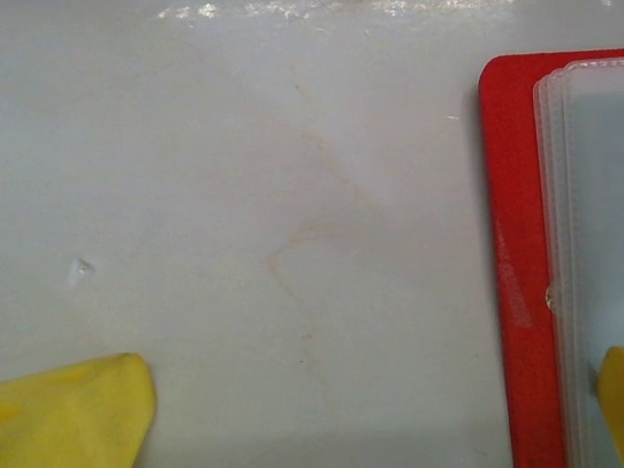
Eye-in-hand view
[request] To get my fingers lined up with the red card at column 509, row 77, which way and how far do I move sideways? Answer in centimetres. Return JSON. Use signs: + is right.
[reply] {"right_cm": 3.1}
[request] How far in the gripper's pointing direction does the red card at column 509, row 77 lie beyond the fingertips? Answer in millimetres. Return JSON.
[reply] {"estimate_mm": 34}
